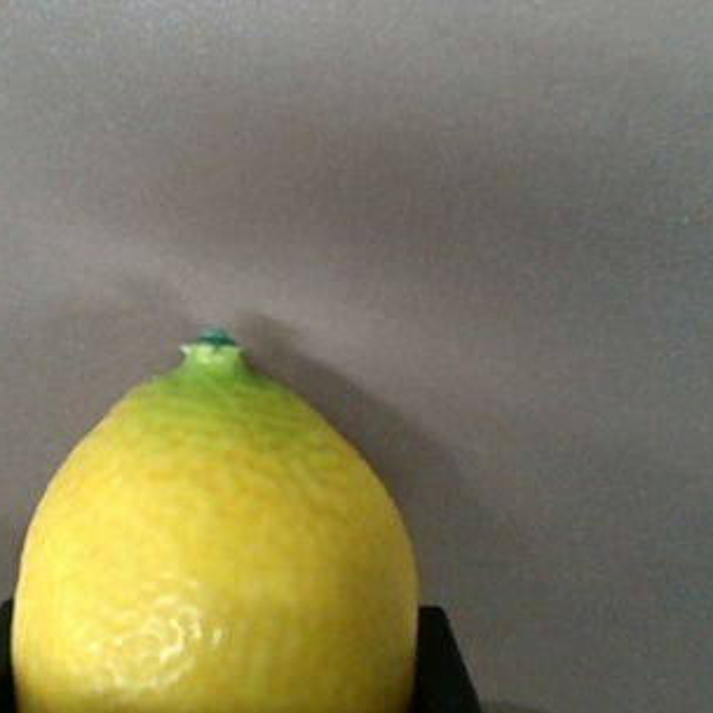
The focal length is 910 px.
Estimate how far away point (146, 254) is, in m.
0.156
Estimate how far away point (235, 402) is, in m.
0.139
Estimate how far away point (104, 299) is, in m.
0.159
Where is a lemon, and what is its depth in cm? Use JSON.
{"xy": [216, 618], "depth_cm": 11.7}
